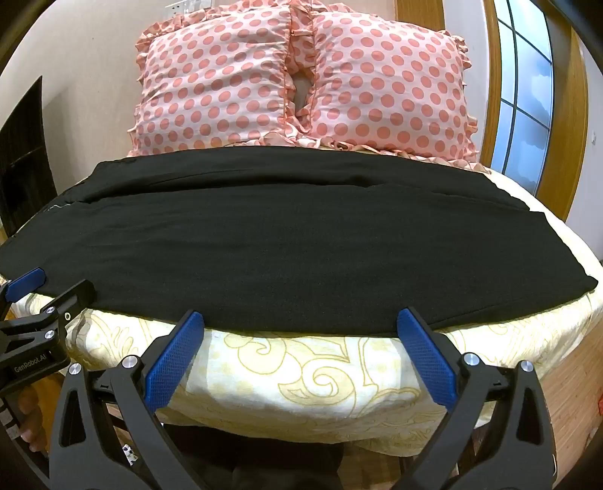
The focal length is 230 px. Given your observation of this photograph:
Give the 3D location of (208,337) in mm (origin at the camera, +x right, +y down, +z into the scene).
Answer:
(-46, 46, 105)

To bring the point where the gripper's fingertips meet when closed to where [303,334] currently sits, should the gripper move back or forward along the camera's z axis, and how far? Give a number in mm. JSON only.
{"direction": "back", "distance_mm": 22}

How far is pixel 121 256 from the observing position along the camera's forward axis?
151mm

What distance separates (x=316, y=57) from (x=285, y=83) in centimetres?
10.3

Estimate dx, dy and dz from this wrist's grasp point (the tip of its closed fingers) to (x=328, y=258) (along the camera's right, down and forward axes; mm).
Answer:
(17, -28, 20)

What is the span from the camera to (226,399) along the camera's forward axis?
83 millimetres

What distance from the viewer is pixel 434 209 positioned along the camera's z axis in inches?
8.15

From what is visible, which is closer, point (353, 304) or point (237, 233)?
point (353, 304)

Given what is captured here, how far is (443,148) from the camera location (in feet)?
1.31

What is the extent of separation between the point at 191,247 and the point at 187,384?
10.3 cm

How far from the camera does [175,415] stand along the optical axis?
0.305ft

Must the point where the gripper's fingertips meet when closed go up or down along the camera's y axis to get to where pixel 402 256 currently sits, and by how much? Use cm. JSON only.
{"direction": "up", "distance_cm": 3.0}

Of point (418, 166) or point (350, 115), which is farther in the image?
point (350, 115)

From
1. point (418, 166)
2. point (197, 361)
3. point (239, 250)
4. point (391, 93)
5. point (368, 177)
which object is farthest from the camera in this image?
point (391, 93)

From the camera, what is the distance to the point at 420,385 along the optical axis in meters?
0.08

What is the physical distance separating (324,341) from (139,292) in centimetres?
11.7

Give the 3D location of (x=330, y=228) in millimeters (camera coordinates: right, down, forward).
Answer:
(23, -14, 178)

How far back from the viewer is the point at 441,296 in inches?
4.66

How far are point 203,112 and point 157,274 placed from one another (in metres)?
0.44

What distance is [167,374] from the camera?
6.7 centimetres

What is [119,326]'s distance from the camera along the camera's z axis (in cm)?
10.2

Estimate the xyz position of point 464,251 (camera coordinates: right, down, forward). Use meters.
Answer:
(0.133, 0.004, 0.154)

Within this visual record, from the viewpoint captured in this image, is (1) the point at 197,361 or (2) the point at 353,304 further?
(2) the point at 353,304

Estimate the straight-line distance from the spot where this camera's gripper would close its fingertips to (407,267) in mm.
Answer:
73

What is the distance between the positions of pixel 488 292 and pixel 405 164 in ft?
0.82

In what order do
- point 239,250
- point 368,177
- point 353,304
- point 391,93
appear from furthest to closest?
point 391,93
point 368,177
point 239,250
point 353,304

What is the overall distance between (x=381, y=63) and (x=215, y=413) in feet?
1.85
